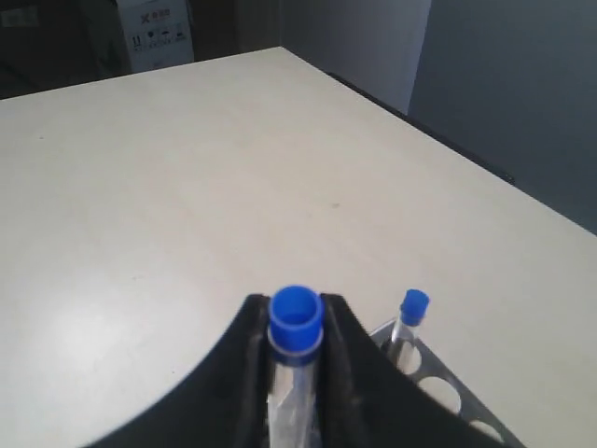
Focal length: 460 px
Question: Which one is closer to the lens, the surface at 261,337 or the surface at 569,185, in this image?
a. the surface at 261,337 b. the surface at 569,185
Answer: a

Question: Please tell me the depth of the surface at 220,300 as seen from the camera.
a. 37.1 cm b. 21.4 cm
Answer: a

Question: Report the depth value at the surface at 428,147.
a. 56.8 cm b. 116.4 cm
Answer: a

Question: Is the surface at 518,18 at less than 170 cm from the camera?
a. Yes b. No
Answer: a

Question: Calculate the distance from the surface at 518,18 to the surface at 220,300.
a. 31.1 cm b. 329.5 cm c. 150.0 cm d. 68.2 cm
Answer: d

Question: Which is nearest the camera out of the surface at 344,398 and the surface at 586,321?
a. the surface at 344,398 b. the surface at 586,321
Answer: a

